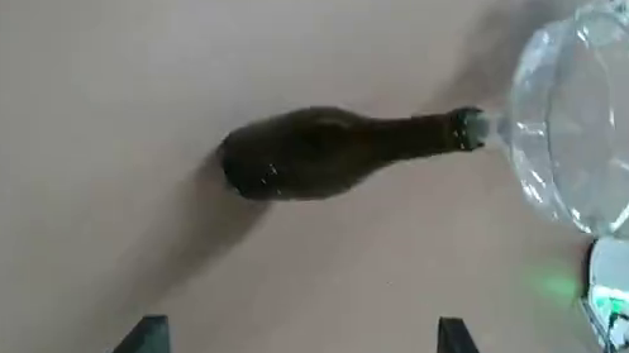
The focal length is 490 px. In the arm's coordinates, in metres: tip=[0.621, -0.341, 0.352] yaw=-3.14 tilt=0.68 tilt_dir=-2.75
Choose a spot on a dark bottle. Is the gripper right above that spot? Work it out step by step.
Dark bottle: pixel (306, 154)
Where the gripper would land: (94, 261)
Gap right in the image ≈ 0.132 m
Gap up in the image ≈ 0.091 m
Image right, in the arm's axes = (cos(yaw), sin(yaw)) = (cos(-3.14), sin(-3.14)) = (-1.000, -0.002)
Image up, in the arm's axes = (-sin(yaw), cos(yaw)) = (0.002, -1.000)
Move = gap right * image right + gap up * image up = 0.132 * (-1.000, -0.002) + 0.091 * (0.002, -1.000) = (-0.132, -0.091) m
Target = tip + move = (0.621, -0.341) + (-0.132, -0.091) = (0.489, -0.432) m
Distance to move = sqrt((-0.132)^2 + (-0.091)^2) = 0.160 m
Lined up (within 0.02 m)? 0.160 >= 0.02, so no
